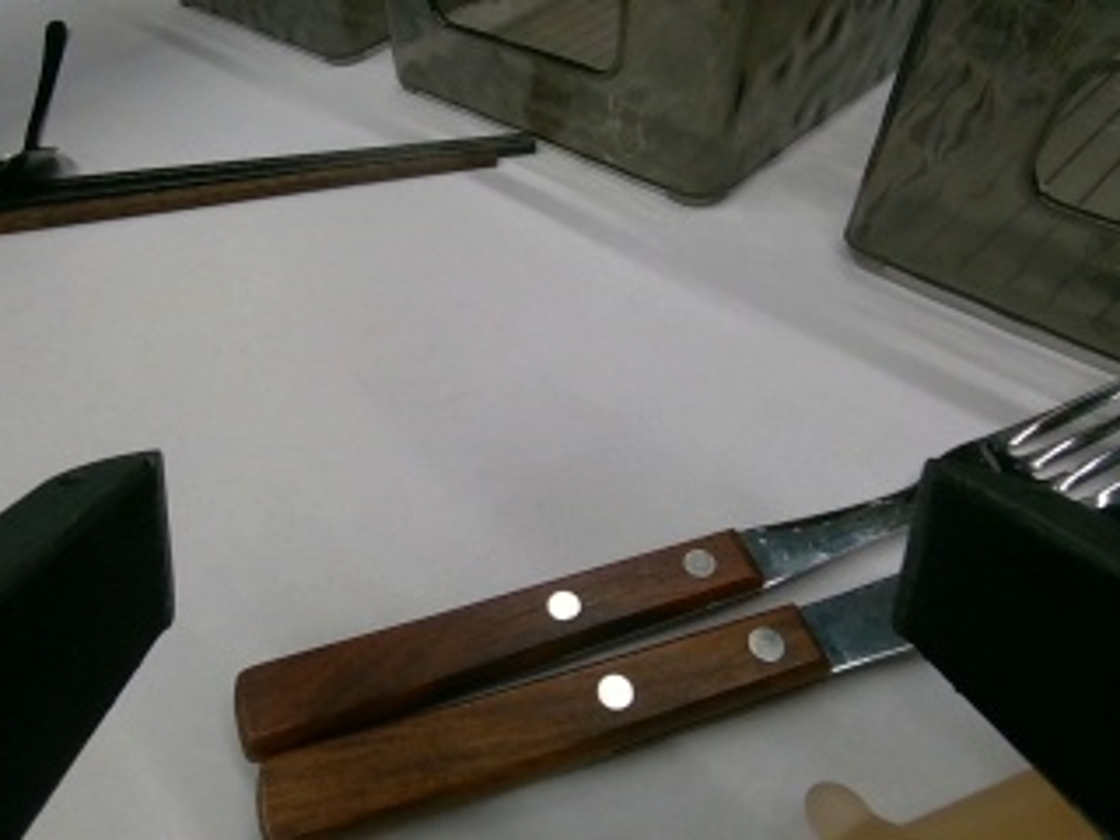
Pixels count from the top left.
(1) If you sort the spoon at (29, 166) and the knife at (474, 747) by x ascending, which is at index 0, the knife at (474, 747) or the spoon at (29, 166)?
Solution: the spoon
(2) Suppose a robot must pull the fork handle at (313, 694), not push it, so it ends up further off-centre in the image. Which side of the fork handle at (313, 694) should the gripper hold, right or left?
Solution: left
(3) Would a camera move just long enough to touch the spoon at (29, 166) be too short to touch the knife at (474, 747)?
Solution: no
(4) If the arm picks up objects in order from the right of the image to the left, which does it grab first, the spoon at (29, 166) or the knife at (474, 747)?
Solution: the knife
